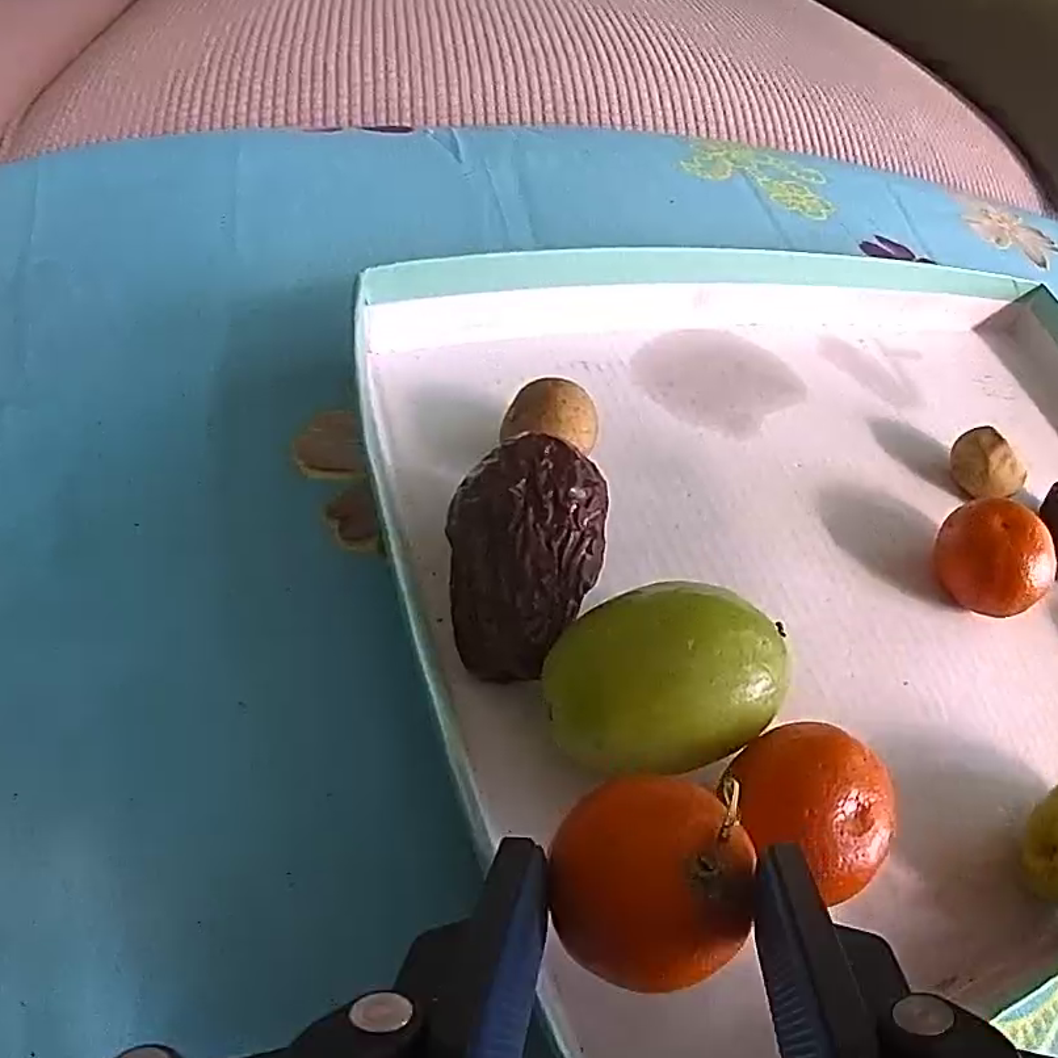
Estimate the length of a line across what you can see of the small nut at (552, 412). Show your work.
Actual size ≈ 2.3 cm
Edge pixels: (509, 406), (597, 420)
Size in the image = √((597 − 509)² + (420 − 406)²) = 89 px
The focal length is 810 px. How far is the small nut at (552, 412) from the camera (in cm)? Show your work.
Distance = focal length × actual size / size in the image = 810 × 2.3 / 89 = 20.9 cm
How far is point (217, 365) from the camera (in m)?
0.21
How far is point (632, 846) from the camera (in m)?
0.11
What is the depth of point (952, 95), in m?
0.52
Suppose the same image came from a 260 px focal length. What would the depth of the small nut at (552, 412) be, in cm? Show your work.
Distance = focal length × actual size / size in the image = 260 × 2.3 / 89 = 6.7 cm
